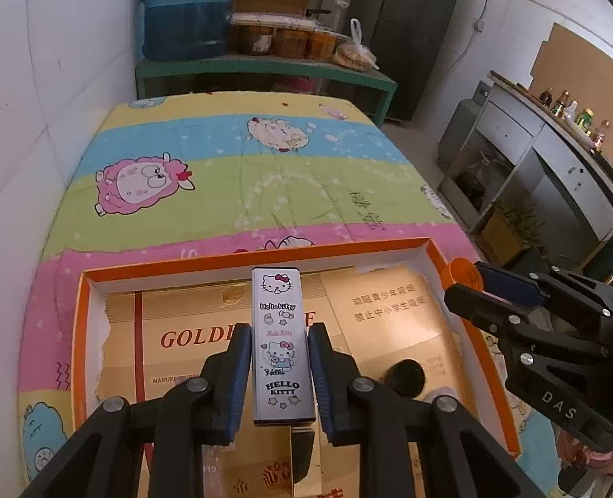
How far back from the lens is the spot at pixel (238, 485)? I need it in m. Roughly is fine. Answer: 0.12 m
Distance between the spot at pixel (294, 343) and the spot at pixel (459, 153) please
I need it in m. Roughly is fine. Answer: 1.49 m
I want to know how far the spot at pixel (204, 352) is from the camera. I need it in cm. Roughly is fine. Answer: 17 cm
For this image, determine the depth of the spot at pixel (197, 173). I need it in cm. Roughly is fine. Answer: 29 cm
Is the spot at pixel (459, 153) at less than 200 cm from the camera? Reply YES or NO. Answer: YES
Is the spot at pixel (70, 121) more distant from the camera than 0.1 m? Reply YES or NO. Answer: YES
